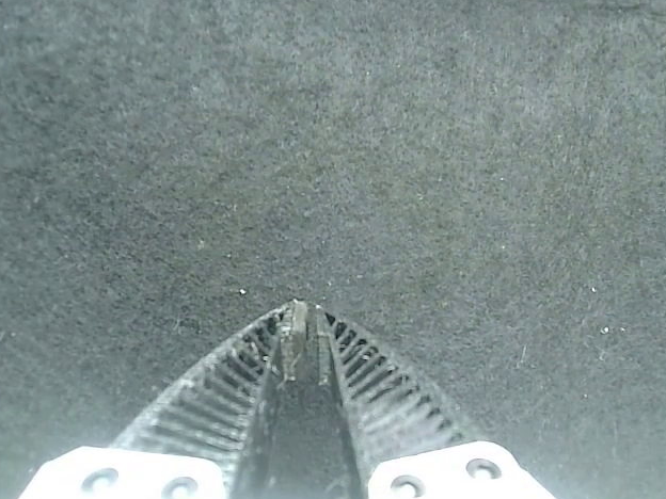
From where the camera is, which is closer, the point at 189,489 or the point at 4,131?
the point at 189,489

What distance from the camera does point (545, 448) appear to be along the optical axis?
137 millimetres

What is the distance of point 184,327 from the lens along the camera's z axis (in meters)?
0.135

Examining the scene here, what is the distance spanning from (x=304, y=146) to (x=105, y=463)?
0.095m

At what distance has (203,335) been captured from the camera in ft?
0.445

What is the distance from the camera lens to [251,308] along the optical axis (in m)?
0.137

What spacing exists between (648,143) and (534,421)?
0.092 meters

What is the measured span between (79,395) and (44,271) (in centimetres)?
3.5

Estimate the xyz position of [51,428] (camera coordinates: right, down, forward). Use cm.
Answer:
(-7.5, 4.8, 13.0)

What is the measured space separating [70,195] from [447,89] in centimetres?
11.4

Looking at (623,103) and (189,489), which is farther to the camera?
(623,103)

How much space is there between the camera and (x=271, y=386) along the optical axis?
4.28 inches

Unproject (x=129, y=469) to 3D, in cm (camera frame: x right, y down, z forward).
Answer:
(-3.2, 3.5, 7.7)

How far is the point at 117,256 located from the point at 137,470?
0.074m

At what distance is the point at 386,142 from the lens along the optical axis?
0.143m

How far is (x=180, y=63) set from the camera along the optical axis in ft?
0.467

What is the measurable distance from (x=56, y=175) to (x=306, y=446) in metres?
0.103

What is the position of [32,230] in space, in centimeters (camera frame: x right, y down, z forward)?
(-8.3, -0.5, 13.6)

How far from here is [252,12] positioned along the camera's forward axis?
0.145 m

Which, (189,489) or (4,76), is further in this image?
(4,76)

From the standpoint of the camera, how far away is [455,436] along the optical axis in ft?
0.295
